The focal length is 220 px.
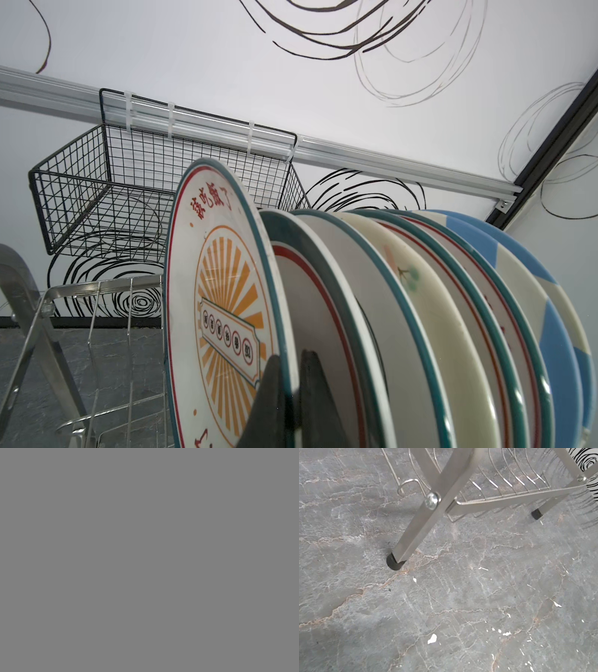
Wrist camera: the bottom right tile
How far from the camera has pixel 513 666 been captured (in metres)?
0.242

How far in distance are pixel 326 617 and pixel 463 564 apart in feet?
0.524

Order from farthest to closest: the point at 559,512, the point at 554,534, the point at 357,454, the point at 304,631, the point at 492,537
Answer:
1. the point at 559,512
2. the point at 554,534
3. the point at 492,537
4. the point at 357,454
5. the point at 304,631

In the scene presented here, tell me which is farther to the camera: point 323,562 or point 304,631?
point 323,562

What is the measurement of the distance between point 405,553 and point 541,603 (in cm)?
21.7

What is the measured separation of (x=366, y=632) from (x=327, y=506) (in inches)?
4.41

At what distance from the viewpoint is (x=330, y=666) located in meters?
0.138

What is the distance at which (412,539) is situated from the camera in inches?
6.92

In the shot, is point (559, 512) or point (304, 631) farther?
point (559, 512)

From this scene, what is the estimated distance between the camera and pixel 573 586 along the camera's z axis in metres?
0.400

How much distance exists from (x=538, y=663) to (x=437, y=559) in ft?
0.515

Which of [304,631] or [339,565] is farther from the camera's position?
[339,565]

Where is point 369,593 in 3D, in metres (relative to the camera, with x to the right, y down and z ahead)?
(-0.067, 0.026, 0.179)

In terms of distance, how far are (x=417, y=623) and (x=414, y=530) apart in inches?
3.04

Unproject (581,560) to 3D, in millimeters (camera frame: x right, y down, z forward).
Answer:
(234, 3, 463)

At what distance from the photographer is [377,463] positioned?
253 mm

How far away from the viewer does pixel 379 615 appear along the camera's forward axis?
0.578ft

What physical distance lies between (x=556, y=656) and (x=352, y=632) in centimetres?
24.8

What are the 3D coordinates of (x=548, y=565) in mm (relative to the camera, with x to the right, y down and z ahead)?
(148, 9, 382)

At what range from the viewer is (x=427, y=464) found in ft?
0.531

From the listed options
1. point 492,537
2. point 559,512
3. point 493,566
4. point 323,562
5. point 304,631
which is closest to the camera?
point 304,631

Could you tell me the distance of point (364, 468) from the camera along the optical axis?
0.238m

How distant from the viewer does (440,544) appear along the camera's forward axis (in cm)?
25.9
